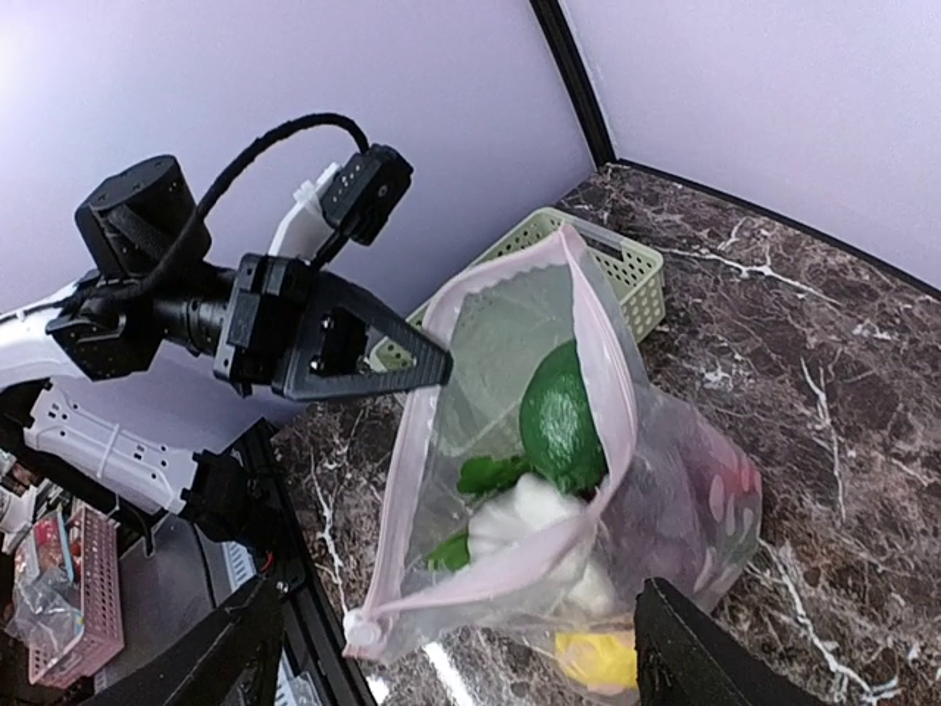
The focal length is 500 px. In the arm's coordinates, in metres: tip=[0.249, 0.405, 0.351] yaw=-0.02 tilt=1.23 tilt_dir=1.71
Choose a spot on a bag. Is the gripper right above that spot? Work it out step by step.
Bag: pixel (485, 353)
Going straight down, the gripper lands at: (642, 687)
Offset right in the picture ≈ -0.022 m
Offset up in the picture ≈ 0.149 m
Picture right, in the arm's axes = (cos(yaw), sin(yaw)) = (cos(-0.02), sin(-0.02)) = (1.000, -0.020)
Picture up, in the arm's axes = (-sin(yaw), cos(yaw)) = (0.020, 1.000)
Move = offset right * picture right + offset up * picture up = -0.022 * (1.000, -0.020) + 0.149 * (0.020, 1.000) = (-0.019, 0.149) m
New position = tip + move = (0.249, 0.405) + (-0.019, 0.149) = (0.230, 0.554) m
Distance to move = sqrt((-0.019)^2 + 0.149^2) = 0.150 m
Lined up (within 0.02 m)? 0.150 >= 0.02, so no
